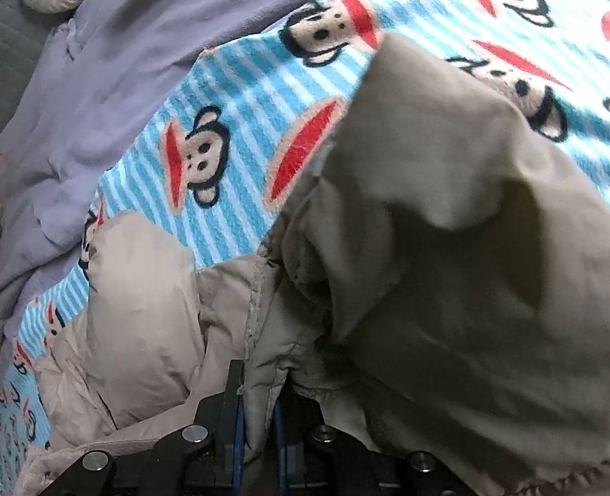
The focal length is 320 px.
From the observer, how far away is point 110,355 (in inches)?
5.46

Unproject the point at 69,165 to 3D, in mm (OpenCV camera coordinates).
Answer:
(-319, -129, 357)

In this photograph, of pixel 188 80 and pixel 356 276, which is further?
pixel 188 80

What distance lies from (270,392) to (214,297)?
0.298 feet

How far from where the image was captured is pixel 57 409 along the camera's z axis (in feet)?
0.58

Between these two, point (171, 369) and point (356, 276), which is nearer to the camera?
point (356, 276)

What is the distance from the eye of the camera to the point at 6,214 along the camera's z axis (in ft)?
1.83

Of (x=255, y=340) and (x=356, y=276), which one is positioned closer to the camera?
(x=356, y=276)

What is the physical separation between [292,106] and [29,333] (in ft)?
1.48

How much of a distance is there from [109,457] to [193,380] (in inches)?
3.90

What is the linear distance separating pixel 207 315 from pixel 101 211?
0.621 ft

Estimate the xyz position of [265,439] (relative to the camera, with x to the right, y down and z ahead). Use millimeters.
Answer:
(-11, 59, 88)

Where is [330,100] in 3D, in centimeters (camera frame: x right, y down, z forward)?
(1.7, -8.7, 17.8)

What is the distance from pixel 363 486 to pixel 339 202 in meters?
0.07

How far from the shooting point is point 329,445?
68mm

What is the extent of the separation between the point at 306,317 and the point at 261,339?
0.052ft

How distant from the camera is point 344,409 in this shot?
0.10 metres

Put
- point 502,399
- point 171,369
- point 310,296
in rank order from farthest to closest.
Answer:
point 171,369, point 310,296, point 502,399

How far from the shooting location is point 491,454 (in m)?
0.07

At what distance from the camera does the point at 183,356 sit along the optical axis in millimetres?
147

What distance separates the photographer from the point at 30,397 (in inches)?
13.06

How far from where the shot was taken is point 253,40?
193mm

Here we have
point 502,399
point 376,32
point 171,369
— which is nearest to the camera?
point 502,399
